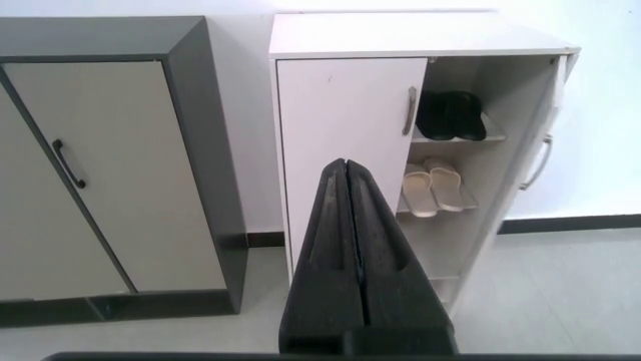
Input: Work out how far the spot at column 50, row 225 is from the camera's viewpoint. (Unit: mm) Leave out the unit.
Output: 722
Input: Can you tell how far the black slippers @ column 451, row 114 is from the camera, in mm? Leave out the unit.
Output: 761
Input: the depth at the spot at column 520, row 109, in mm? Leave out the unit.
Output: 663
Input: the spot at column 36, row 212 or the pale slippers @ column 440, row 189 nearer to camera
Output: spot at column 36, row 212
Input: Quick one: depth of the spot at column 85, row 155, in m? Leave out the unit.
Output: 0.617
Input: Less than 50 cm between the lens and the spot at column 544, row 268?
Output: No.
